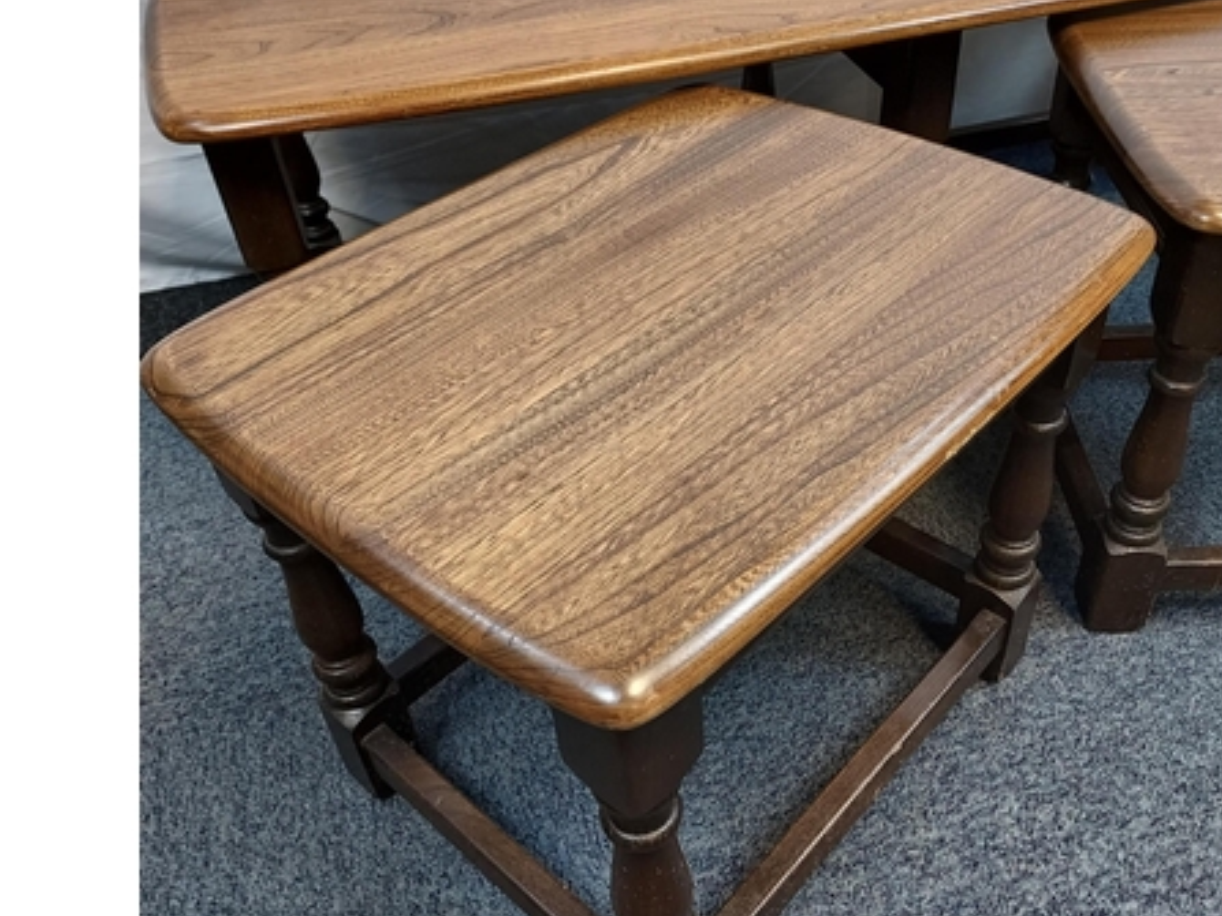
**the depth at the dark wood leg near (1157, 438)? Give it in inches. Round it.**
About 47in.

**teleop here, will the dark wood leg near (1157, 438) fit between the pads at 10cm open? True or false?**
True.

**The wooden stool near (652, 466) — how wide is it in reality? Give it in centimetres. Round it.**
About 52cm.

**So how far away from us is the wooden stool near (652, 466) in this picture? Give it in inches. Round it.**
About 33in.

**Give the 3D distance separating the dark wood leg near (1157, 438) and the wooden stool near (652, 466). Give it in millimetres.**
About 511mm.

